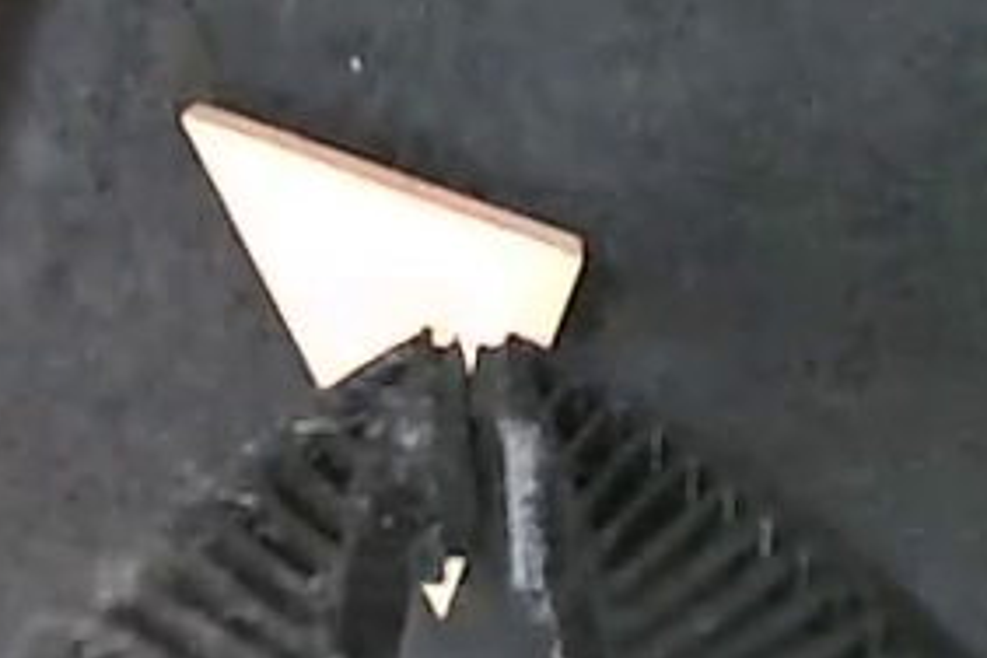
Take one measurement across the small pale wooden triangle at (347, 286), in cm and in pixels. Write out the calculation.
True span ≈ 2.0 cm
Opposite edges: (314, 379), (390, 168)
Span in pixels = √((390 - 314)² + (379 - 168)²) = 224 px
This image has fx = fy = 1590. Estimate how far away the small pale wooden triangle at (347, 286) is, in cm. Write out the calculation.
Distance from the camera = focal length × true span / span in pixels = 1590 × 2.0 / 224 = 14.2 cm
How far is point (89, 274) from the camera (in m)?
0.137
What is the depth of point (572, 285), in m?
0.138
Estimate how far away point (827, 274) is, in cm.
14.0
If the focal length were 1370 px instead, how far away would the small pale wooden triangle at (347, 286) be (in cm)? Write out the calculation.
Distance from the camera = focal length × true span / span in pixels = 1370 × 2.0 / 224 = 12.2 cm
